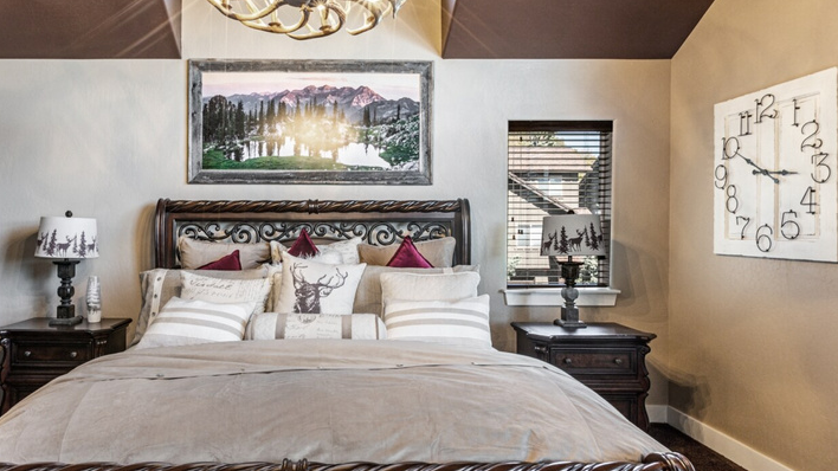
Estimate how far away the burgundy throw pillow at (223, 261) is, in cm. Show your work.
Opposite edges: (195, 268), (242, 268)
Real size ~ 27.4 cm
Size in pixels = 242 - 195 = 47 px
Focal length ~ 650 px
Distance = focal length * real size / size in pixels = 650 * 27.4 / 47 = 378.9 cm
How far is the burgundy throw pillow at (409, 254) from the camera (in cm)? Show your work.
Opposite edges: (386, 265), (432, 265)
Real size ~ 27.1 cm
Size in pixels = 432 - 386 = 46 px
Distance = focal length * real size / size in pixels = 650 * 27.1 / 46 = 382.9 cm
